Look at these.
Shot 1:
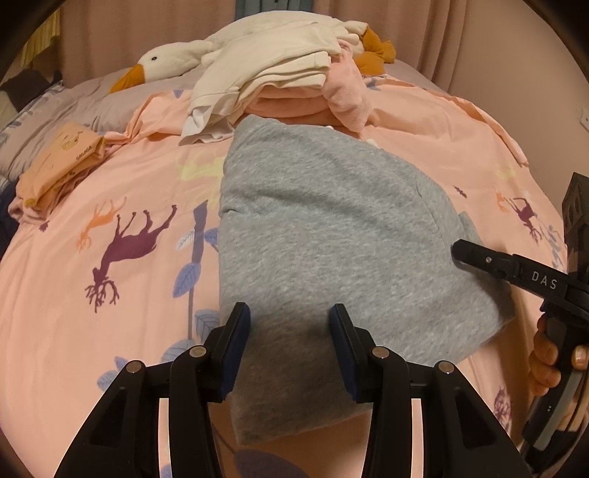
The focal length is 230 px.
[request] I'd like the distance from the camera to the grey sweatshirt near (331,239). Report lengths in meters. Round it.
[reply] 0.15m
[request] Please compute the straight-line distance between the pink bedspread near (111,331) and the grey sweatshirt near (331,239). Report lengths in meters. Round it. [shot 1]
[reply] 0.19m
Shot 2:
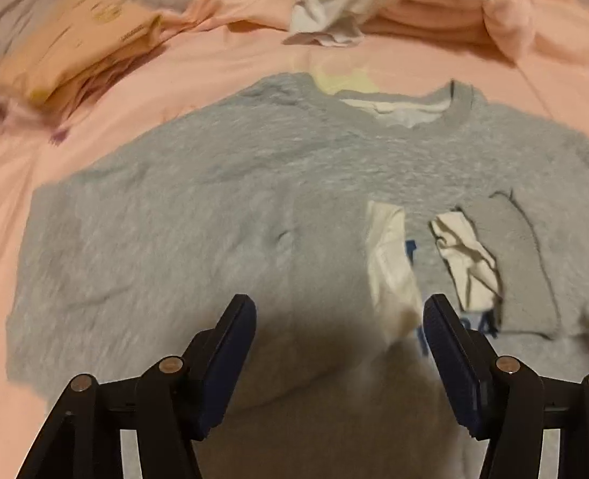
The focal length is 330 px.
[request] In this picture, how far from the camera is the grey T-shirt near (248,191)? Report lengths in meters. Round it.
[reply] 0.21m
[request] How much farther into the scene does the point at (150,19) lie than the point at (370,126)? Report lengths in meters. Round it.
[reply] 0.04m
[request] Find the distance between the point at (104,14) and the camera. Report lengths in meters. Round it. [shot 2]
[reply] 0.25m
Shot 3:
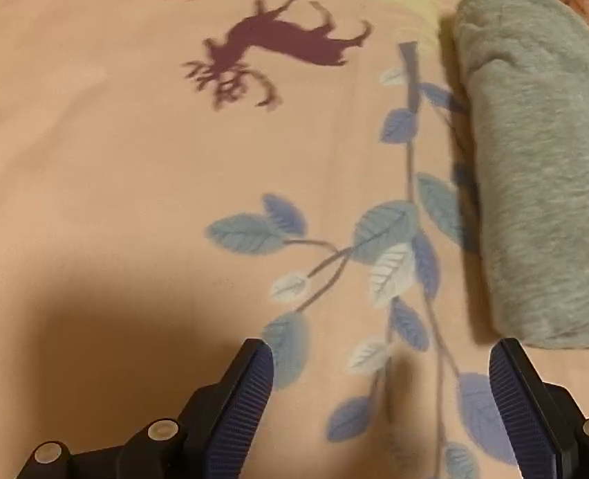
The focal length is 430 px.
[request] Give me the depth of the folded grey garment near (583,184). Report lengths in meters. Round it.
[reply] 0.17m
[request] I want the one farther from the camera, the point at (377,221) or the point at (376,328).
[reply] The point at (377,221)
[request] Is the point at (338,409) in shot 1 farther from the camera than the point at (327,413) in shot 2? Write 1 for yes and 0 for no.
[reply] 0
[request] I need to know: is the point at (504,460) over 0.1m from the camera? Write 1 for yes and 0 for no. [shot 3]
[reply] 1
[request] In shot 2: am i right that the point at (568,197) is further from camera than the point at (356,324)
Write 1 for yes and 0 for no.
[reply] 1
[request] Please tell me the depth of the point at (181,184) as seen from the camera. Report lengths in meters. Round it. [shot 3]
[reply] 0.16m
